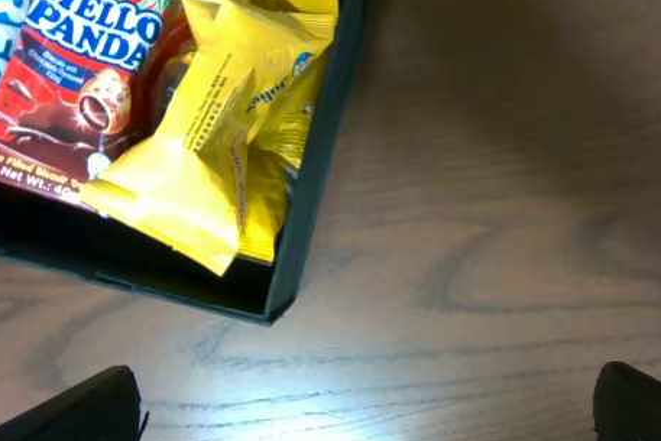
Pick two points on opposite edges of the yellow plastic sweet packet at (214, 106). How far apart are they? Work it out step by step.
Physical size ≈ 10.3 cm
Opposite edges: (152, 235), (262, 9)
Size in pixels = sqrt((262 - 152)^2 + (235 - 9)^2) = 251 px
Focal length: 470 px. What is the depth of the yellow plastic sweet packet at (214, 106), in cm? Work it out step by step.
Distance from the camera = focal length * physical size / size in pixels = 470 * 10.3 / 251 = 19.3 cm
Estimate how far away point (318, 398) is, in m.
0.280
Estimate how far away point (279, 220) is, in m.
0.212
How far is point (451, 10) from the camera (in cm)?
28.7
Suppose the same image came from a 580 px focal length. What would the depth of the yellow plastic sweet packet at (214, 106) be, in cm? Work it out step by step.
Distance from the camera = focal length * physical size / size in pixels = 580 * 10.3 / 251 = 23.8 cm
